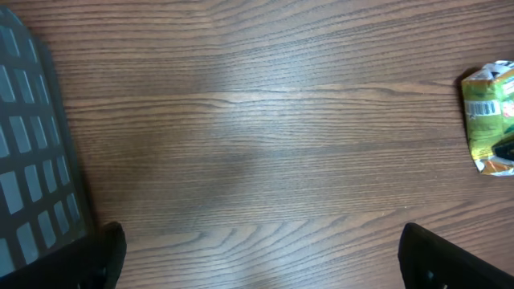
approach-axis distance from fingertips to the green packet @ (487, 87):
0.227 metres
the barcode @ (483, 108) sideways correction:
right by 0.268 metres
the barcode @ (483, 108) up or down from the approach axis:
down
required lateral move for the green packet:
right
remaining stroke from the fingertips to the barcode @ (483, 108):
0.226 metres
